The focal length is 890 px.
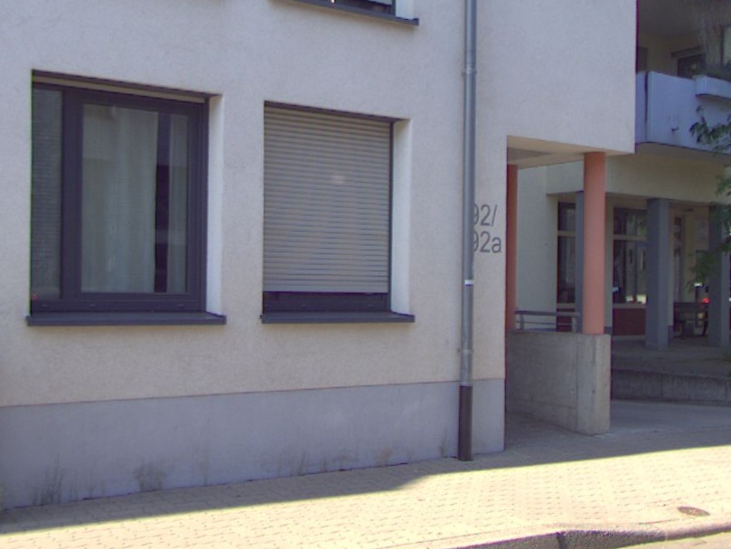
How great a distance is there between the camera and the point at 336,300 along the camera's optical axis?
728 centimetres

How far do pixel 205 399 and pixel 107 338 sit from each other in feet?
2.77

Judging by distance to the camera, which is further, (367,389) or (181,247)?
(367,389)

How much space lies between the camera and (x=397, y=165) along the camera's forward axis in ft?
24.6

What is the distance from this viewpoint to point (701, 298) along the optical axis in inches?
772

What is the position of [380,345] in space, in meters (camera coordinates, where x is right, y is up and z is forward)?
(0.11, -0.55, 7.24)

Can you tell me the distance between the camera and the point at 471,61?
25.7 feet

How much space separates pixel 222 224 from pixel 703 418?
6166 mm

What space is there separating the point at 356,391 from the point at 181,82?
2.67m

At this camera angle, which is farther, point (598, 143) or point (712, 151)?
point (712, 151)

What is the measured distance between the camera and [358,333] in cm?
709

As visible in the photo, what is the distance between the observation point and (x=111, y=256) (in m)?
6.30

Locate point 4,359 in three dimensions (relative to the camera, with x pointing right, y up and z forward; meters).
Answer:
(-2.28, -0.52, 5.38)

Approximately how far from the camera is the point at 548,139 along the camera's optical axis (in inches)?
351

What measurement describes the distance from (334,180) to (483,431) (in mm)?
2511

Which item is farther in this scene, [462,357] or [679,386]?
[679,386]

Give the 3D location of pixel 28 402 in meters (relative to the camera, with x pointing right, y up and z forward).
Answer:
(-2.16, -0.79, 5.48)

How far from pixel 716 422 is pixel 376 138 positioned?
4.95 metres

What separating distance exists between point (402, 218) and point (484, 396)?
1712mm

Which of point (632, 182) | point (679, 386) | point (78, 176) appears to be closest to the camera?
point (78, 176)

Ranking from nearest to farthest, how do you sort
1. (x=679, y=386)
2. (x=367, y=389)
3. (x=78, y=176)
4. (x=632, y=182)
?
(x=78, y=176) < (x=367, y=389) < (x=679, y=386) < (x=632, y=182)

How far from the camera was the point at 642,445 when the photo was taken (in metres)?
8.35

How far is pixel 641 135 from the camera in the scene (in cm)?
1621
